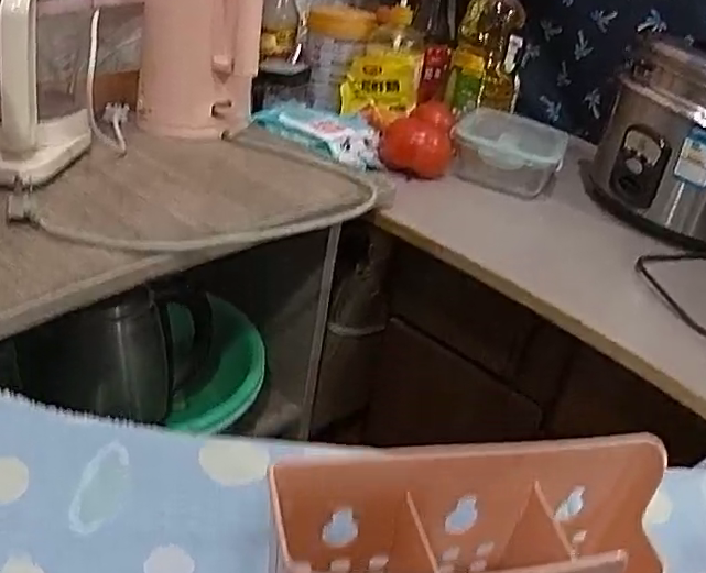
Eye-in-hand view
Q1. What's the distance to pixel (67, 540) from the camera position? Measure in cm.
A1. approx. 36.2 centimetres

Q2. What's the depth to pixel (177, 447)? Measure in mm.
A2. approx. 438 millimetres

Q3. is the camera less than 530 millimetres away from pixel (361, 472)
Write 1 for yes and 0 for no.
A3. 1

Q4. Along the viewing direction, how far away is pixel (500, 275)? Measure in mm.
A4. approx. 699 millimetres

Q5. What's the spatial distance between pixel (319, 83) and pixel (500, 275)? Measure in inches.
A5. approx. 18.4 inches

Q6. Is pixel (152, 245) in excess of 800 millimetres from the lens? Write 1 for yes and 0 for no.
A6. 0

